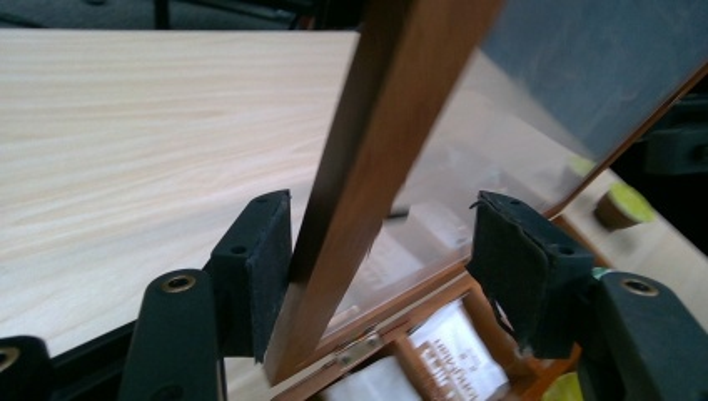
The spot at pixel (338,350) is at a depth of 16.2 cm.
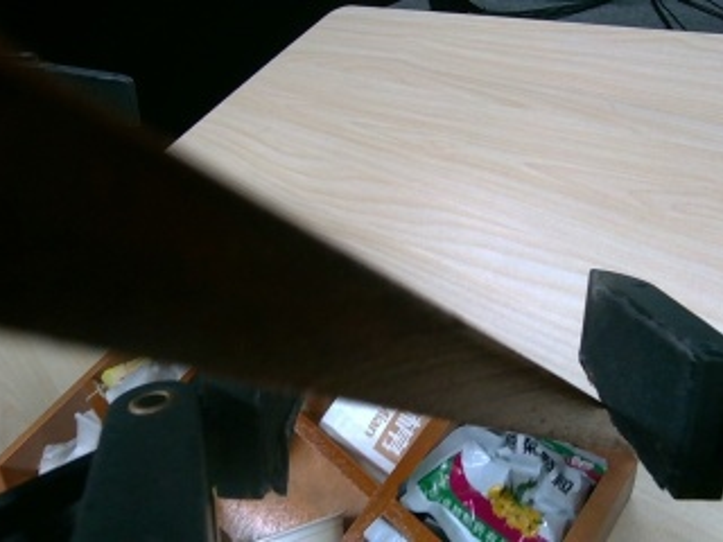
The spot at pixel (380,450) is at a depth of 20.8 cm.
